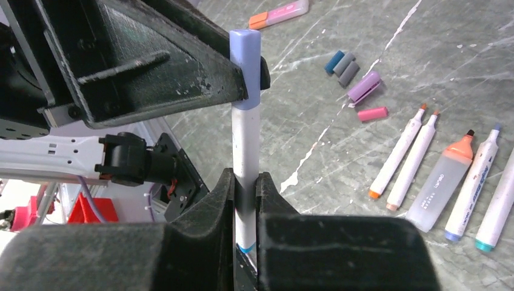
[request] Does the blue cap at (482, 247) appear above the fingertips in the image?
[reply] No.
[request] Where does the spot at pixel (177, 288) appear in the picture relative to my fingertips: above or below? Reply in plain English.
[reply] In the picture, the spot at pixel (177, 288) is below the fingertips.
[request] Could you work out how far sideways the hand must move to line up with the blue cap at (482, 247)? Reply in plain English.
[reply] 191 mm right, roughly.
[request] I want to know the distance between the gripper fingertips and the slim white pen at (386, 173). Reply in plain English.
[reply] Looks like 191 mm.
